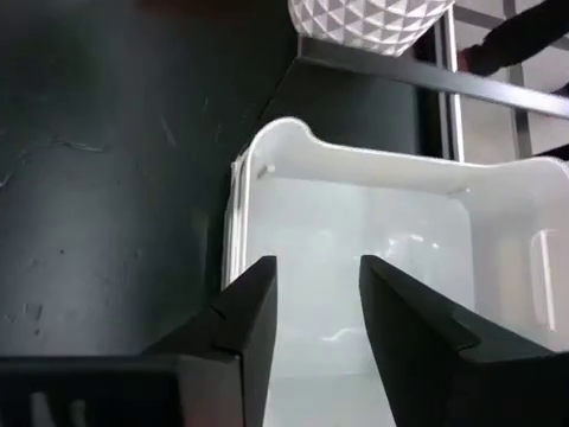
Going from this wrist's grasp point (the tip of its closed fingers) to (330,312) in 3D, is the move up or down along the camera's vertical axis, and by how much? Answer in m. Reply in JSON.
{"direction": "down", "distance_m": 0.058}

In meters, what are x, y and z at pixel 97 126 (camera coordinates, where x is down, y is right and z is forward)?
(-0.065, -0.139, 0.288)

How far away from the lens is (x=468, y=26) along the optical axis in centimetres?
142.4

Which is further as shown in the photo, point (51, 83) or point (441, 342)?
point (51, 83)

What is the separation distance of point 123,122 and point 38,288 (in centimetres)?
13.2

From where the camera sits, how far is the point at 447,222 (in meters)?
0.297

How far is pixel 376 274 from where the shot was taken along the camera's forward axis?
90 mm

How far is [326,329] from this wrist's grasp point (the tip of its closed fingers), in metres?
0.201

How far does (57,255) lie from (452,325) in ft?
0.898

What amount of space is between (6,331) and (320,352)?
8.46 inches

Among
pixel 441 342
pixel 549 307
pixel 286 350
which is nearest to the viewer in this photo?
pixel 441 342

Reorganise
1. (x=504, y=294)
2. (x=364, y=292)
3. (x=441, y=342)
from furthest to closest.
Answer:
(x=504, y=294)
(x=364, y=292)
(x=441, y=342)

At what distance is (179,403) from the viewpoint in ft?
0.120

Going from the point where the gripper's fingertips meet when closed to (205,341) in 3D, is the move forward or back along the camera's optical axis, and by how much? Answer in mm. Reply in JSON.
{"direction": "back", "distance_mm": 46}

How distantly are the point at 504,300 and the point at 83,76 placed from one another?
0.340 meters

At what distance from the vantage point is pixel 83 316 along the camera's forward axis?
0.266 m

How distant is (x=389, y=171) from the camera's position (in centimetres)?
26.0

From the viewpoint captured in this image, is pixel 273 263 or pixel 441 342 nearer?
pixel 441 342

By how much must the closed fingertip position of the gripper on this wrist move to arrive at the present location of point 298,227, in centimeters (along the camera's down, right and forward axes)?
(-0.8, -0.2, 18.5)

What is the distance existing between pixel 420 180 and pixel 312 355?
15.2 centimetres

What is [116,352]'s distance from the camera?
0.881 feet

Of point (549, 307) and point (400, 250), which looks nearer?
point (549, 307)

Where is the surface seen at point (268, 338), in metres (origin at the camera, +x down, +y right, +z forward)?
(0.027, -0.003, 0.085)

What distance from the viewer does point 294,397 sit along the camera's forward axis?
0.276 m

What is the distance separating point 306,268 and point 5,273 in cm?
20.5

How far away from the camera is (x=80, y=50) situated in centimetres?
29.3

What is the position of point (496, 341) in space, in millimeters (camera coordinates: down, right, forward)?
(20, 33, 60)
